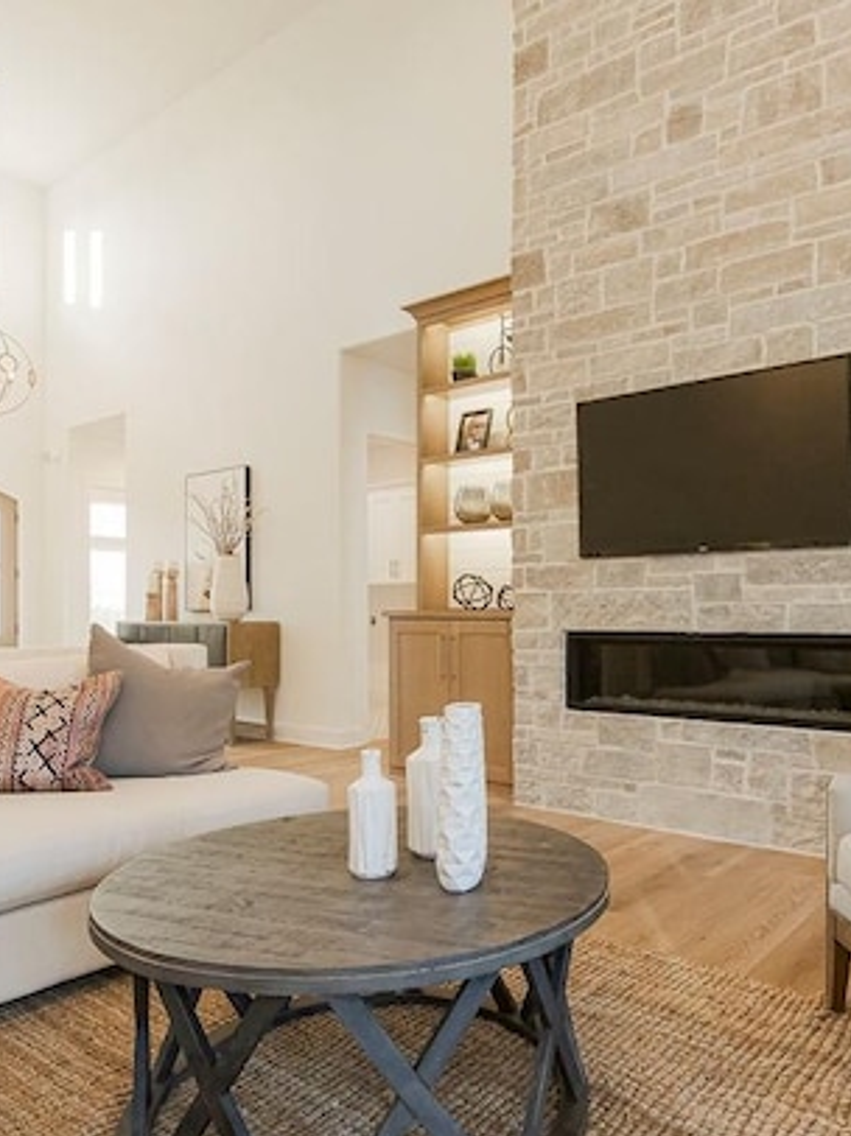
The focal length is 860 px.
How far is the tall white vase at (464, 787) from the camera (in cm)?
150.0
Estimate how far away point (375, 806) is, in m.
1.57
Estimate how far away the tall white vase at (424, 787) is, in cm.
167.0
